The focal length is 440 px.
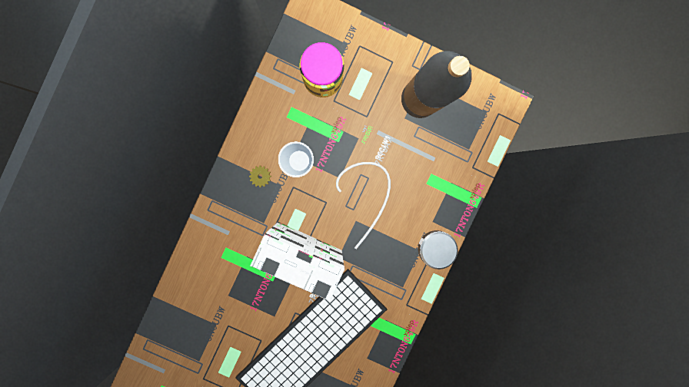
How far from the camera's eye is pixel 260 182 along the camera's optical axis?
1.00 meters

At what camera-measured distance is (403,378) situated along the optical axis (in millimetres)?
1734

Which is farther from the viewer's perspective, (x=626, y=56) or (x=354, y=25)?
(x=626, y=56)

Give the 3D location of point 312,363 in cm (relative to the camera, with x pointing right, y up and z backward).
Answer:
(-7.3, -38.9, -101.3)

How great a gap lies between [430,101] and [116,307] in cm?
115.5

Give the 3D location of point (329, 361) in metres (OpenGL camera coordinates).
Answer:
(-0.034, -0.385, -1.017)

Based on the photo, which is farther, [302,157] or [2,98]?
[2,98]

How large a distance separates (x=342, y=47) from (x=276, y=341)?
0.68 m

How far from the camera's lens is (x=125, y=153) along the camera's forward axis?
970 millimetres

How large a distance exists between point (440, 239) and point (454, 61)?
428mm

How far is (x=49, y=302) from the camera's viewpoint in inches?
37.19

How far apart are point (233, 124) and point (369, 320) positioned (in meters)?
0.54

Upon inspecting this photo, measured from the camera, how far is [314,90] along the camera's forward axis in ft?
3.08

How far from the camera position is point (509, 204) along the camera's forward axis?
1.51 m

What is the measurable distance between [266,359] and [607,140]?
1.68 m

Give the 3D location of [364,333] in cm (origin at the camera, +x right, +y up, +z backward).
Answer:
(4.6, -32.6, -103.0)

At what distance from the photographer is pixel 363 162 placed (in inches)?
39.67

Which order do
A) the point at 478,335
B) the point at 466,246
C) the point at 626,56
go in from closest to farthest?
1. the point at 478,335
2. the point at 466,246
3. the point at 626,56

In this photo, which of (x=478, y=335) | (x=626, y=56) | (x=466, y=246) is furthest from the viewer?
(x=626, y=56)

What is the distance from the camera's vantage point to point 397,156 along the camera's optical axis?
1.01 m

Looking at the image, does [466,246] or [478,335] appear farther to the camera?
[466,246]

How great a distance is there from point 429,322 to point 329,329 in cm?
83.3

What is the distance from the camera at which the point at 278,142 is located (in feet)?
3.30
